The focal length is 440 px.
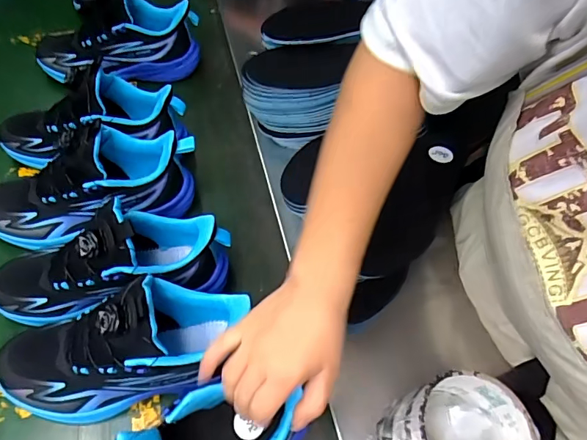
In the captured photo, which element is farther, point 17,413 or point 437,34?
point 17,413

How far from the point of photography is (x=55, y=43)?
0.611 meters

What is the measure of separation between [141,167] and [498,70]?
41.4cm

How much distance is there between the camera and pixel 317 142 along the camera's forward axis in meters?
0.561

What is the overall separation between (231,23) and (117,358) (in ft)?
2.374

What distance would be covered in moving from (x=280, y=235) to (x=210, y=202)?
10.0cm

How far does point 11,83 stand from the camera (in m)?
0.637

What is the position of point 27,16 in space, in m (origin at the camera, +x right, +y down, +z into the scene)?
(-0.486, -0.371, 0.755)

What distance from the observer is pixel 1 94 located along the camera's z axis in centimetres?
63.3

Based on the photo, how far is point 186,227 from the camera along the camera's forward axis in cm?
46.0

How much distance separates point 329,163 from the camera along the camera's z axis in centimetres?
31.9

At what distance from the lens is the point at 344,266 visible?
32.6 cm

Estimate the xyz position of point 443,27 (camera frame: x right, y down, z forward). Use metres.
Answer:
(0.086, -0.112, 0.259)

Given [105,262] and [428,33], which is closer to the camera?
[428,33]

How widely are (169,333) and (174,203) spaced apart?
15.6cm

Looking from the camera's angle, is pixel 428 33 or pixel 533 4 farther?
pixel 428 33

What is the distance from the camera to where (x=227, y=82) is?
66.0cm

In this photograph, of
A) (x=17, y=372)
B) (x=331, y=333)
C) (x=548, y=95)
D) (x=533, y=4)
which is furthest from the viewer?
(x=17, y=372)

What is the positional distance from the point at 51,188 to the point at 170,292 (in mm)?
193

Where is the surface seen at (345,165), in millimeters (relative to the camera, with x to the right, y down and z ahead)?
(35, -39, 313)

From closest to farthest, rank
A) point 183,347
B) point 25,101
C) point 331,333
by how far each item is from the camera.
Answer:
point 331,333 → point 183,347 → point 25,101

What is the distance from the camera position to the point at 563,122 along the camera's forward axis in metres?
0.234

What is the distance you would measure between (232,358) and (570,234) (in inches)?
9.29
